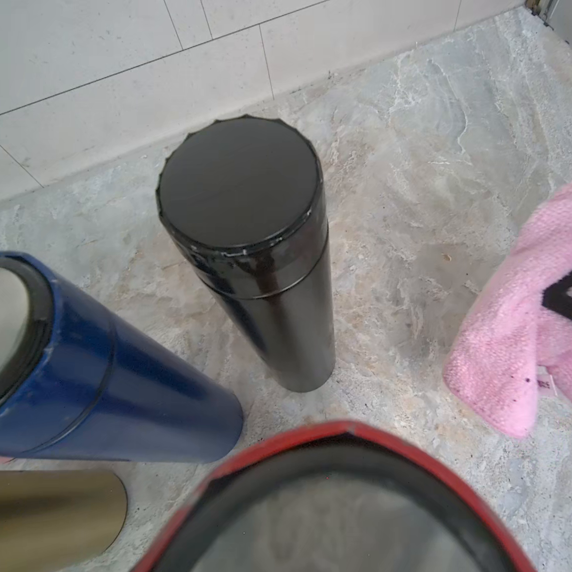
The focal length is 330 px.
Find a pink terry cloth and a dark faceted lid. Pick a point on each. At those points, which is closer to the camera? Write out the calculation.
Pink terry cloth: at (514, 337), depth ≈ 20.0 cm
Dark faceted lid: at (241, 179), depth ≈ 12.5 cm
Depths: 12.5 < 20.0
Closer to the camera: dark faceted lid
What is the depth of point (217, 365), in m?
0.33
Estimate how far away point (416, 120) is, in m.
0.44
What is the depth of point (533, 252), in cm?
19.5
